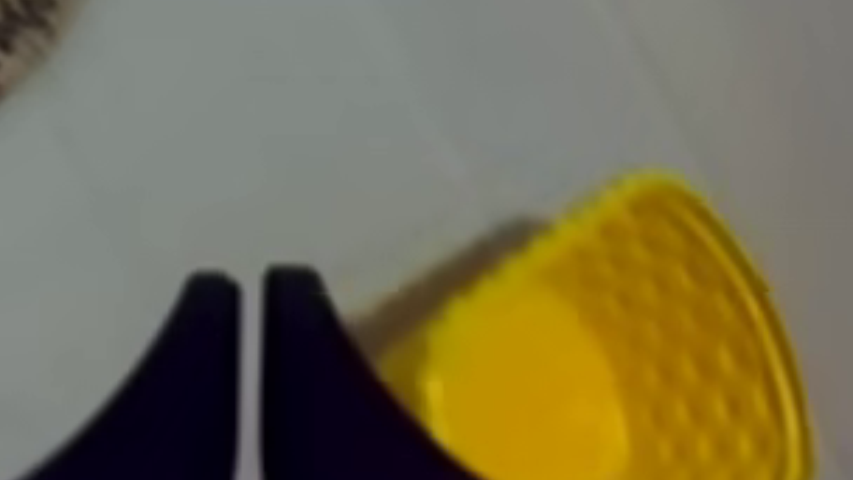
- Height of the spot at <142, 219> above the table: 0 millimetres
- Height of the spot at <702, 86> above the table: 18 millimetres
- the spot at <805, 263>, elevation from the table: 26 millimetres
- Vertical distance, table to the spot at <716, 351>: 62 millimetres
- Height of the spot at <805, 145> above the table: 60 millimetres
